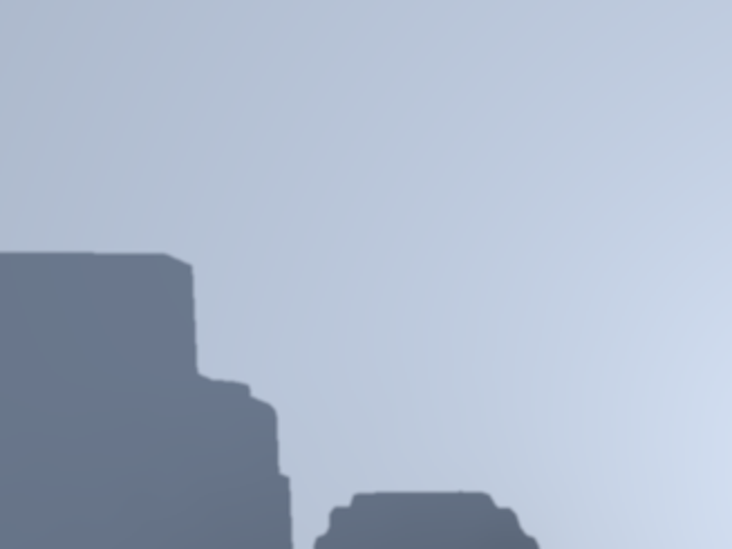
Is the separation between the surface at (686, 529) and the camera under 20 centimeters? Reply YES or NO.
YES.
What depth would a depth sensor at the camera report for the box at (372, 301)?
Around 16.2 centimeters.
Could you tell me how far apart the surface at (625, 14) and the box at (372, 301) really are?
Around 5.4 centimeters.
